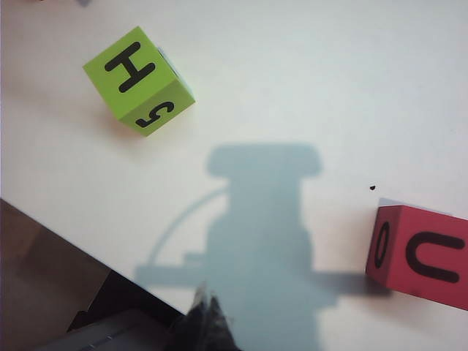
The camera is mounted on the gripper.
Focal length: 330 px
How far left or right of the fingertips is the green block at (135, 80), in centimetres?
left 6.6
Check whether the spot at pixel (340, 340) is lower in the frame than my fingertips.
yes
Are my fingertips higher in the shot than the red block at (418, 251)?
no
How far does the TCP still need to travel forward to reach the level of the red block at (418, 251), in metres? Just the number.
0.083
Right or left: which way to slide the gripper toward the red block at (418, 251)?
right
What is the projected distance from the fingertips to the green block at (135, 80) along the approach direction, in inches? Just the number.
6.7
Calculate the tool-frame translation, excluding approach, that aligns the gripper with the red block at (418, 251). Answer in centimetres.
right 11.3 / down 5.9
